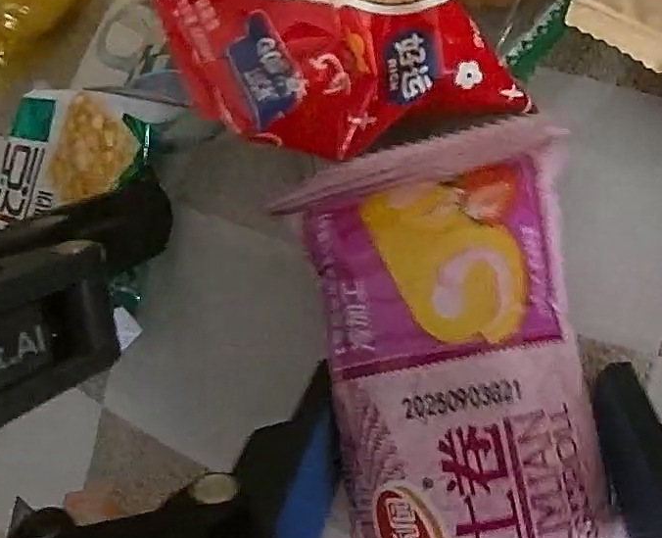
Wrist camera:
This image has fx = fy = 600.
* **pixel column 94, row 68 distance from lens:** 192mm
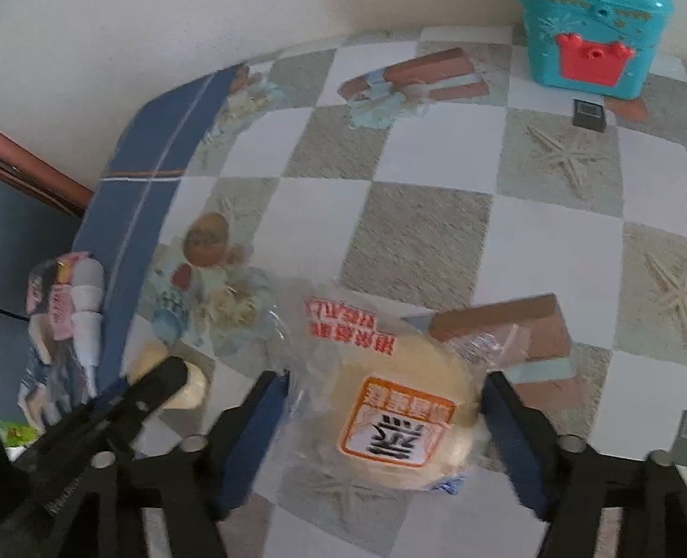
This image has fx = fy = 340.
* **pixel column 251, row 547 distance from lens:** 148mm
